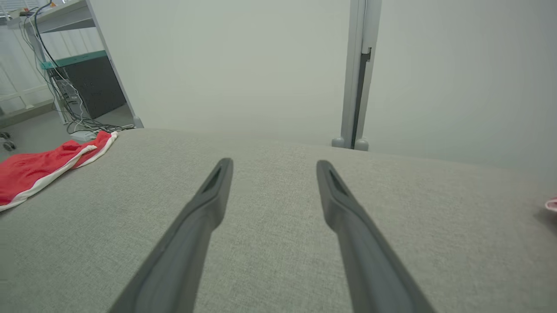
The real-world distance between the point at <404, 180> and the point at <211, 107> is approximately 709 millimetres.
Along the camera's viewing axis, the point at <68, 154> is 396 millimetres out.
From the viewpoint of this photo, the point at <477, 145> is 529 millimetres away.
A straight line from the point at <442, 124> to the point at <110, 278> would be 710 millimetres long.
Of the point at <442, 124> and the point at <211, 107>, the more remote from the camera is the point at <211, 107>.
As the crow flies, the point at <68, 154> to the point at <477, 145> is 925 millimetres.
The camera sees the point at <320, 52> at a depth of 568 millimetres.
Of the point at <404, 180> and the point at <110, 278>, the one nearer the lens is the point at <110, 278>.
